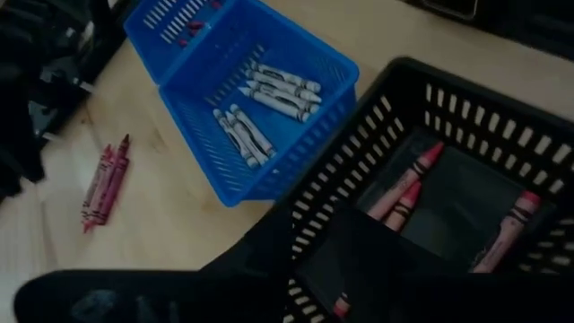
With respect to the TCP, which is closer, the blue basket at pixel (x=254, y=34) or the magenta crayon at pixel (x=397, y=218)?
the magenta crayon
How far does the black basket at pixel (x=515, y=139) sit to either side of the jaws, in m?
right 0.093 m
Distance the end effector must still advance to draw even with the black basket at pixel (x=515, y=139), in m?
0.031 m
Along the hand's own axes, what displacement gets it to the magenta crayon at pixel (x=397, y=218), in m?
right 0.054 m, down 0.034 m, forward 0.055 m
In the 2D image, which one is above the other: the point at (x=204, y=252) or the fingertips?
the fingertips
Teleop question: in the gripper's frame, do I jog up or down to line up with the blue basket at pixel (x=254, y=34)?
up
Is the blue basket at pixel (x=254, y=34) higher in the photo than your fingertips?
yes
